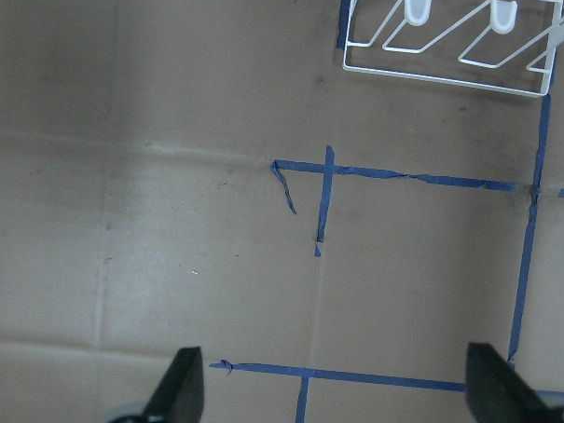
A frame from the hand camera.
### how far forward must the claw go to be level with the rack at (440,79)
About 34.3 cm.

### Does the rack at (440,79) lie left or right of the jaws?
For the rack at (440,79), it's right.

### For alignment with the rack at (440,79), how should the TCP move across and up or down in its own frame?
It's 14.3 cm to the right and 15.5 cm up in the gripper's frame.

